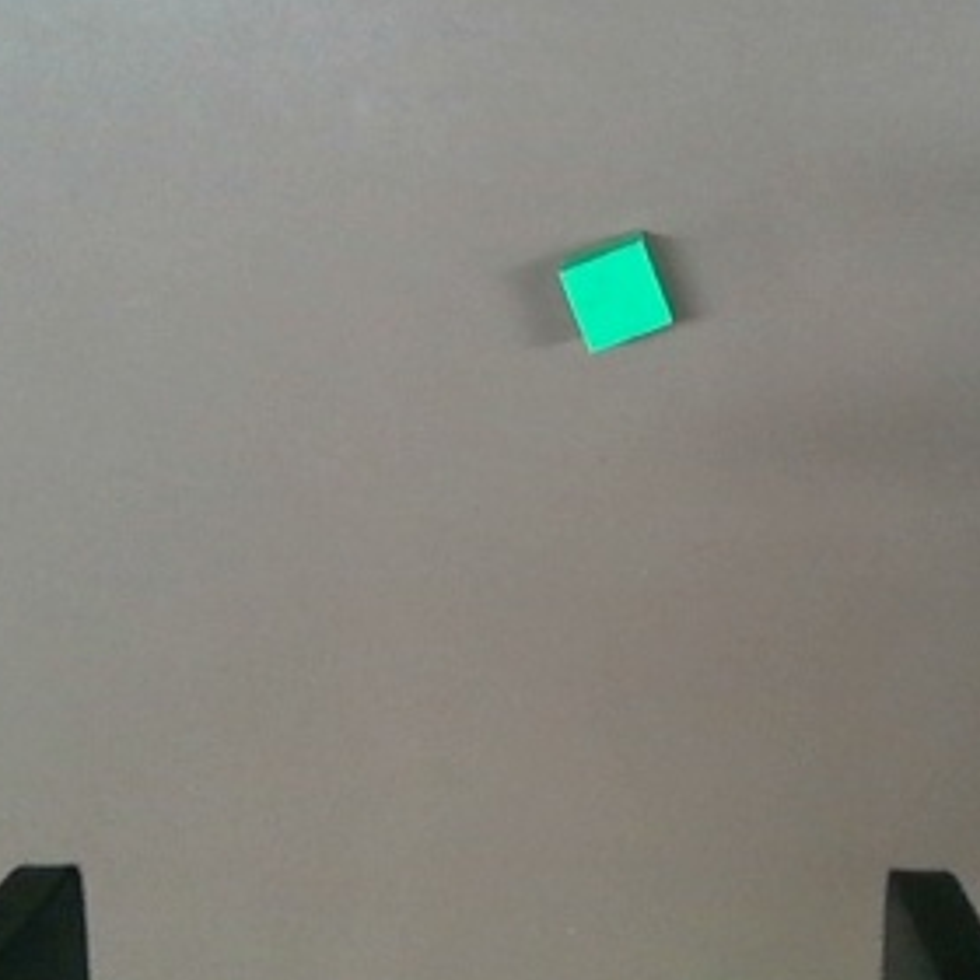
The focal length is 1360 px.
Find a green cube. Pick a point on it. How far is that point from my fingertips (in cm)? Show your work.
Where the fingertips would meet: at (488, 958), depth ≈ 16.4 cm
Green cube: at (614, 288), depth ≈ 54.6 cm
Forward = object depth - fingertip depth = 54.6 - 16.4 = 38.2 cm
Right of the fingertips ≈ 2.6 cm
Down from the fingertips ≈ -12.5 cm
Distance = √(forward² + right² + down²) = √(38.2² + 2.6² + (-12.5)²) = 40.3 cm
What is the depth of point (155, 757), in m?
0.636
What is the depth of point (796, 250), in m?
0.553
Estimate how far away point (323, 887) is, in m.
0.651
